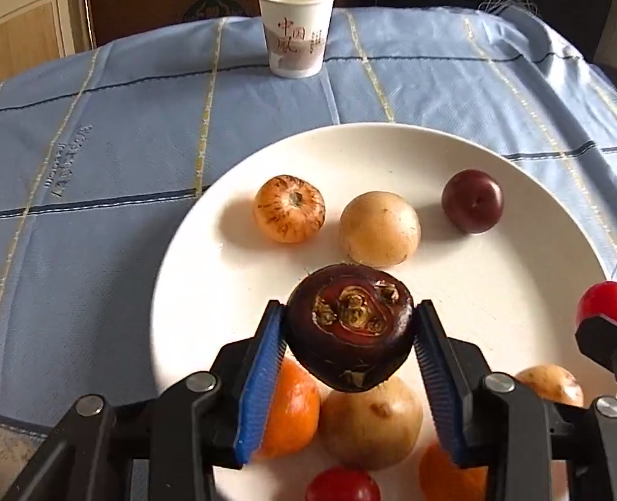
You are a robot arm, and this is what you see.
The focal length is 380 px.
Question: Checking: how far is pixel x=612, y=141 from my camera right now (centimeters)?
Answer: 29.6 cm

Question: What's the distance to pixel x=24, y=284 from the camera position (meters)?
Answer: 0.215 m

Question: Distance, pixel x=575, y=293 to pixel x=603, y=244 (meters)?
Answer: 0.084 m

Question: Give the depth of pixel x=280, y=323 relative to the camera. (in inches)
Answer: 4.6 in

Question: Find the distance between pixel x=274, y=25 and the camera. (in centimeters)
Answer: 29.0 cm

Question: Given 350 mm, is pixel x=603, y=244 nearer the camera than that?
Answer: yes

